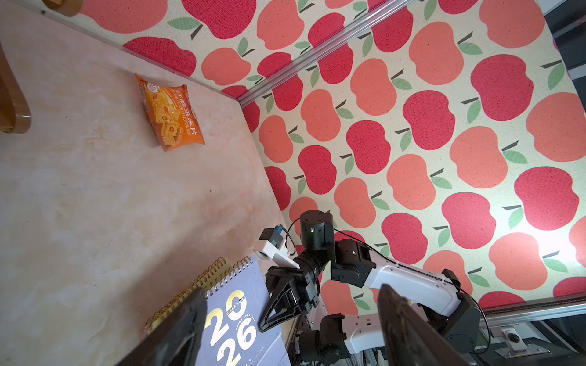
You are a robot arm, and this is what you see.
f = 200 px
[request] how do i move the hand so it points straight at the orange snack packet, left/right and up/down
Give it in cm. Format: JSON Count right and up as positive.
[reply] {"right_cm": -22.7, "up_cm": 3.0}
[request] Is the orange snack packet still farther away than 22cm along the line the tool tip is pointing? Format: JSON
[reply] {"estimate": true}
